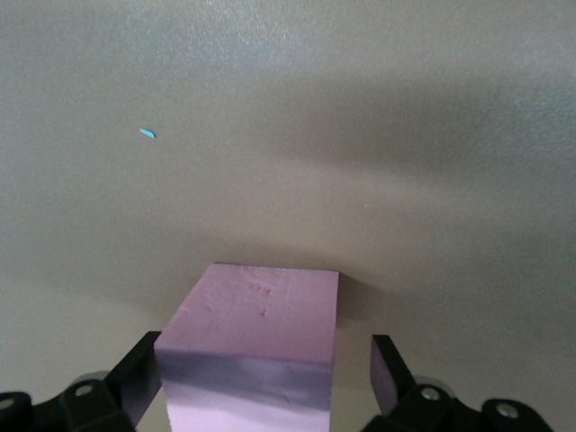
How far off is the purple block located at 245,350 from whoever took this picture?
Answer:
Approx. 11.7 centimeters
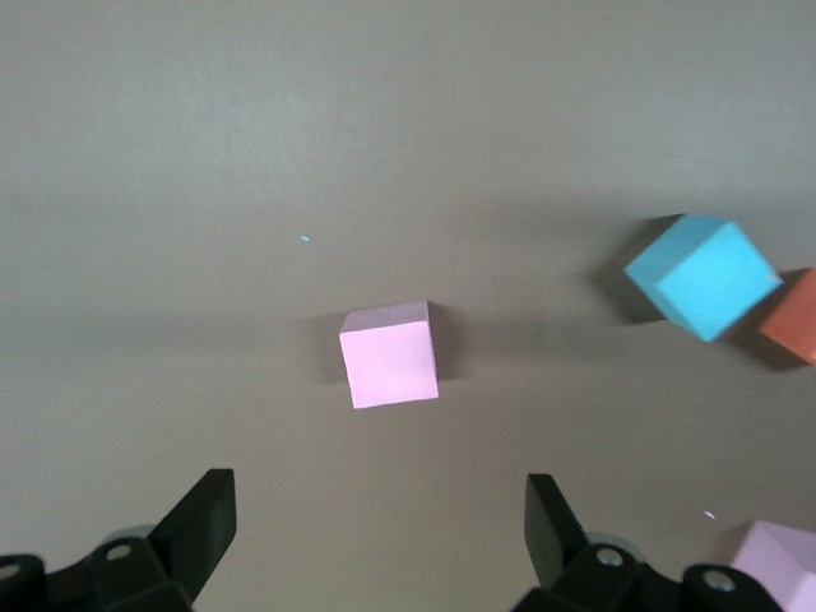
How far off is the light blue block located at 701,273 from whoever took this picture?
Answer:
Approx. 33.0 centimeters
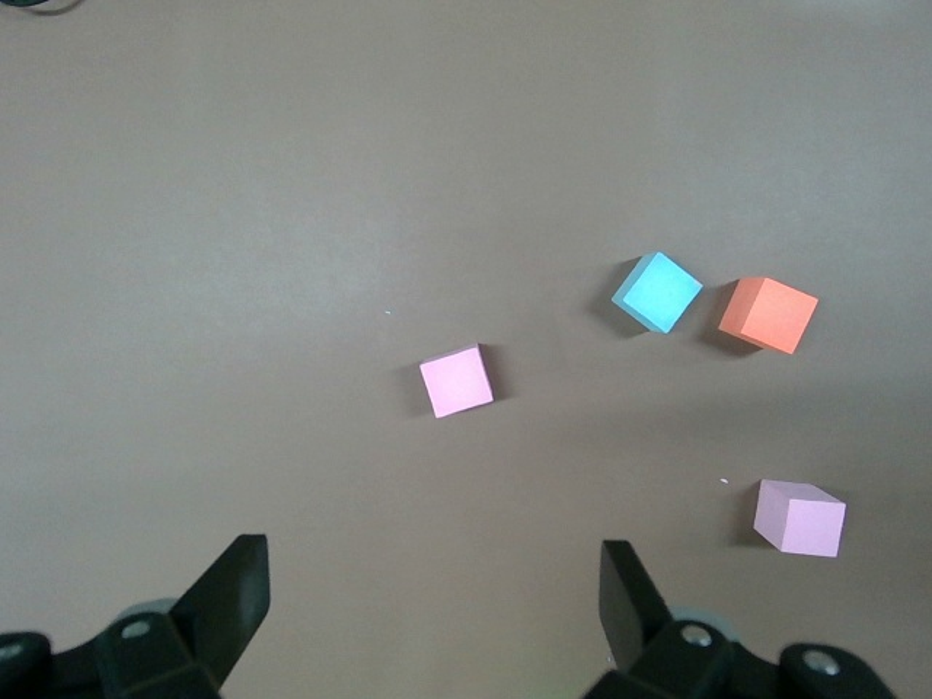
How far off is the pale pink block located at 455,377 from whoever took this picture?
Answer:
Approx. 58.9 centimeters
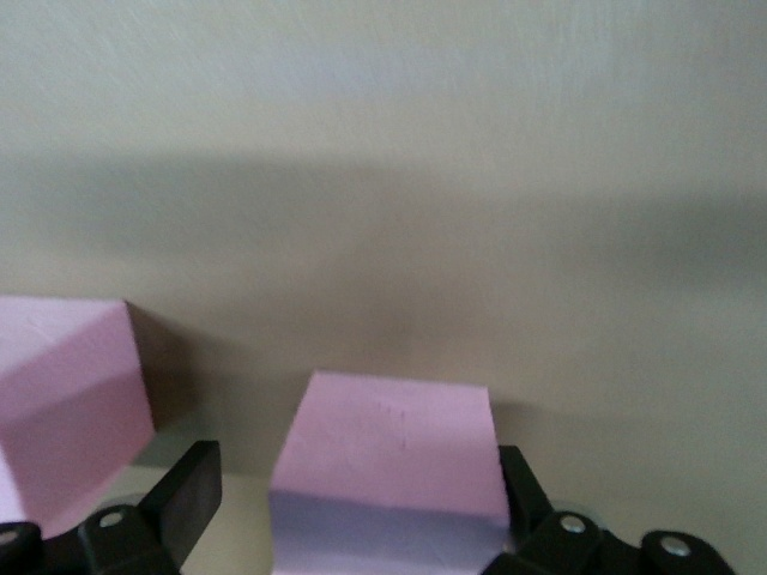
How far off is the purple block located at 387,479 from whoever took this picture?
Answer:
Approx. 12.6 centimeters
